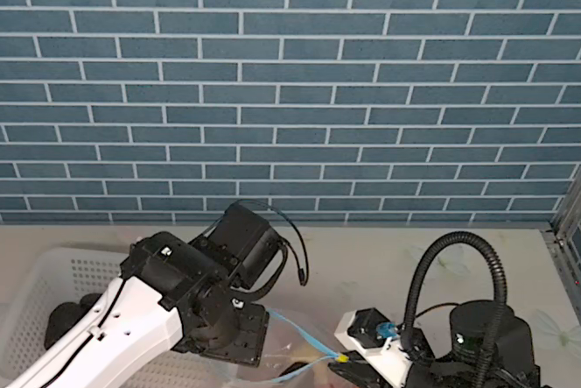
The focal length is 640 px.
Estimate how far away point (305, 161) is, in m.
1.153
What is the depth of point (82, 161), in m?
1.161
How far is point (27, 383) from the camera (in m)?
0.481
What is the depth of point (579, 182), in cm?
117.6
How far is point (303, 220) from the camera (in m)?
1.247
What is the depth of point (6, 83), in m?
1.033
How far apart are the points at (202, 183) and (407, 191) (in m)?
0.385
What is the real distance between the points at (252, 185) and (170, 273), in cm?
69.1
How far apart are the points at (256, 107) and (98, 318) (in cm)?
65.6
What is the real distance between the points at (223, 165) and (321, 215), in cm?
22.8
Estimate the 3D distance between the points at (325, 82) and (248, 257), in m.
0.524
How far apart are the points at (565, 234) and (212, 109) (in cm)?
73.9
